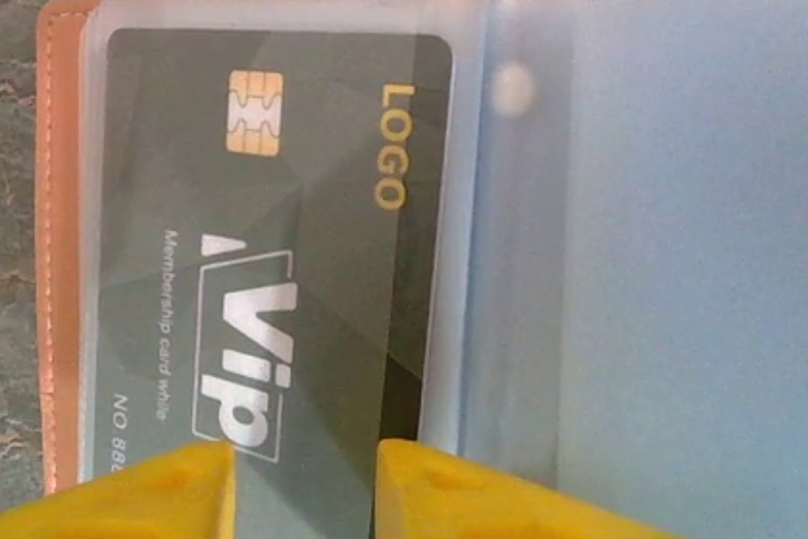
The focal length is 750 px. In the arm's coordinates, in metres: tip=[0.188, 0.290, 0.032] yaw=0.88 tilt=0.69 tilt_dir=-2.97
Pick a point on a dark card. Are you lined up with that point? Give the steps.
Dark card: at (262, 260)
Spot straight below the gripper: (329, 463)
Offset right in the image ≈ -0.010 m
Offset up in the image ≈ 0.026 m
Image right, in the arm's axes = (cos(yaw), sin(yaw)) = (cos(0.88), sin(0.88)) = (0.637, 0.771)
Image up, in the arm's axes = (-sin(yaw), cos(yaw)) = (-0.771, 0.637)
Move = offset right × image right + offset up × image up = -0.010 × (0.637, 0.771) + 0.026 × (-0.771, 0.637) = (-0.026, 0.009) m
New position = tip + move = (0.188, 0.290) + (-0.026, 0.009) = (0.162, 0.299) m
Length of the move = √((-0.026)² + 0.009²) = 0.028 m
Lined up (within 0.02 m)? 0.028 ≥ 0.02, so no
